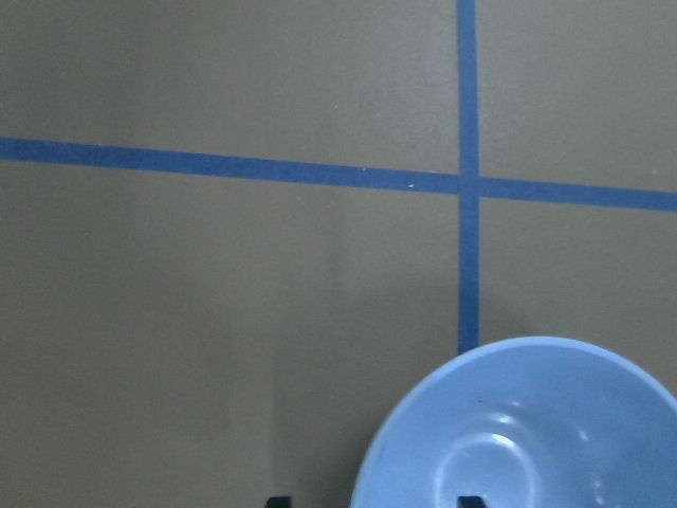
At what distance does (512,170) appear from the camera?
0.790 ft

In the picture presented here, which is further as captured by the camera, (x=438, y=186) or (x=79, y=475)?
(x=438, y=186)

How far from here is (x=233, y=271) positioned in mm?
217

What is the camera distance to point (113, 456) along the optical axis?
0.654 feet

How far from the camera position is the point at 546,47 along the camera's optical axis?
255 mm

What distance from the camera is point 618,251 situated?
0.240 meters

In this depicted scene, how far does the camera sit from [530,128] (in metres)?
0.246

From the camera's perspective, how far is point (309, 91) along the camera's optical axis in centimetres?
23.6

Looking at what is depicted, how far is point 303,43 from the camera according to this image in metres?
0.240

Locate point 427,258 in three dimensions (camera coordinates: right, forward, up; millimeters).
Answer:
(41, 227, -1)

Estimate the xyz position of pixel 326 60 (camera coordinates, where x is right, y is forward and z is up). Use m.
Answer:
(-0.006, 0.240, 0.095)

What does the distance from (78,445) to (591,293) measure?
23.7 cm

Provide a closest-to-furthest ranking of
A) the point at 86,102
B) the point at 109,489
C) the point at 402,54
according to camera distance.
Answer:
the point at 109,489, the point at 86,102, the point at 402,54

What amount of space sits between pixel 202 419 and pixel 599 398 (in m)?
0.159

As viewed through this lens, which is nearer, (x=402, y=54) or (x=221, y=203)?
(x=221, y=203)

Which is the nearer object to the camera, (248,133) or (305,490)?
(305,490)

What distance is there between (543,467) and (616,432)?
1.32 inches

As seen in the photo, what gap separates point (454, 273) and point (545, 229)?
52 millimetres

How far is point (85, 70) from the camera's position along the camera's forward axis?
22.6cm

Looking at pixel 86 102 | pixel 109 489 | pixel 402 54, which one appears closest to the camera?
pixel 109 489

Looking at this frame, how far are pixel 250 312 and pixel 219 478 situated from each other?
0.226 ft

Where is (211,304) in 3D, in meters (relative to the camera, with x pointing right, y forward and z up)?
(-0.055, 0.213, -0.021)

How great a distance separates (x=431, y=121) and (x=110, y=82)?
5.98 inches
